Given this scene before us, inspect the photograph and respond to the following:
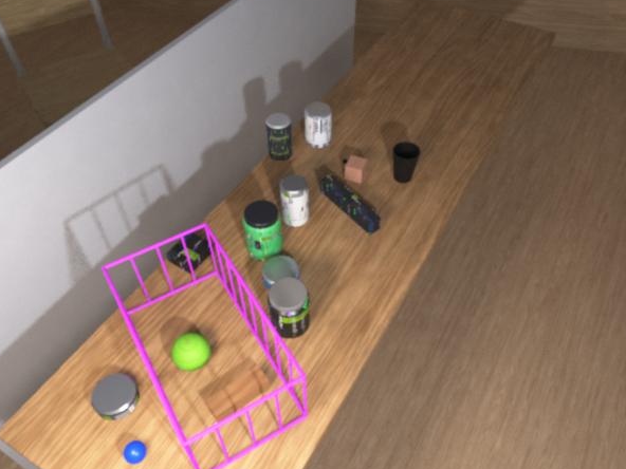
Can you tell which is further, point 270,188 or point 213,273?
point 270,188

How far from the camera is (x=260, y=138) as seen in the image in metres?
2.06

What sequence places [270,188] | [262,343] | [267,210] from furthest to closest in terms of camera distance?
[270,188], [267,210], [262,343]

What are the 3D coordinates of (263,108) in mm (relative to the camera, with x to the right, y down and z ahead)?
(-179, -459, 1988)

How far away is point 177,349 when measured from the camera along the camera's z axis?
42.01 inches

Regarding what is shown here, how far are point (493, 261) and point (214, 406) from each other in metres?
1.53

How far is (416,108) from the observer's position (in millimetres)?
1670

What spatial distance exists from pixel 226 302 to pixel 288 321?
0.19m

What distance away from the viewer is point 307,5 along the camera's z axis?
1.98 m

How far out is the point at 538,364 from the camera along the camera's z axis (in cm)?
192.2

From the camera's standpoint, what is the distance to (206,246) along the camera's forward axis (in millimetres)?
1280

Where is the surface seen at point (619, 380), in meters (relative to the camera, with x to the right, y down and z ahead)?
(1.065, 0.510, 1.879)

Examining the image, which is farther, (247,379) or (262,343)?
(262,343)

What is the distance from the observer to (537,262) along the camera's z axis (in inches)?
87.42

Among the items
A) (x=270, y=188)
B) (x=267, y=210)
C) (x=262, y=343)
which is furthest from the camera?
(x=270, y=188)

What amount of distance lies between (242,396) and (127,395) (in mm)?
219

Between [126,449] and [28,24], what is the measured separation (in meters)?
1.92

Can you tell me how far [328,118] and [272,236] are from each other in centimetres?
43.2

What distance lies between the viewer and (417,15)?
204.2cm

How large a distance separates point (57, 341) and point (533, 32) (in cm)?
186.8

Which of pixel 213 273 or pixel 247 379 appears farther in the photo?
pixel 213 273

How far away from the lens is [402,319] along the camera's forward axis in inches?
80.78

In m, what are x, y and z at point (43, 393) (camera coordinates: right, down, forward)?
(-0.530, 0.313, 1.081)
